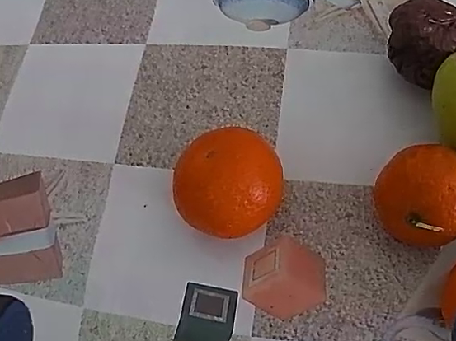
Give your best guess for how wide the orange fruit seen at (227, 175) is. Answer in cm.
3.7
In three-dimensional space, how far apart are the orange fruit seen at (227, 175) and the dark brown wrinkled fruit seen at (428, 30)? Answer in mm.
92
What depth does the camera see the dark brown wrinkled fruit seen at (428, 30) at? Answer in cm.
17.6
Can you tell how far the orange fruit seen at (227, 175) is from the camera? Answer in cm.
16.4
